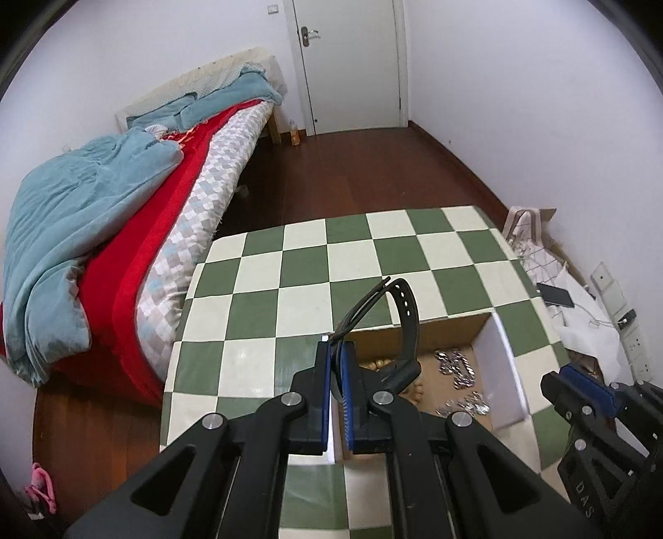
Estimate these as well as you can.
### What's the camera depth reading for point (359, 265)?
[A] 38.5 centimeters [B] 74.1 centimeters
A

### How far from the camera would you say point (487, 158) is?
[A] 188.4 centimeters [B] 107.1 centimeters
B

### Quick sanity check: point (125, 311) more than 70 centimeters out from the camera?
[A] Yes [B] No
B

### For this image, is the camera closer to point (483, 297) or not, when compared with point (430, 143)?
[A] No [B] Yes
B

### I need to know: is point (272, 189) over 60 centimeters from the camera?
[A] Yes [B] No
A

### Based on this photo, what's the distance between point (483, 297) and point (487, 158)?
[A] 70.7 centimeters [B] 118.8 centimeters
B

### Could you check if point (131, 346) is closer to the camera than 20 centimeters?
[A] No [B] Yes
A

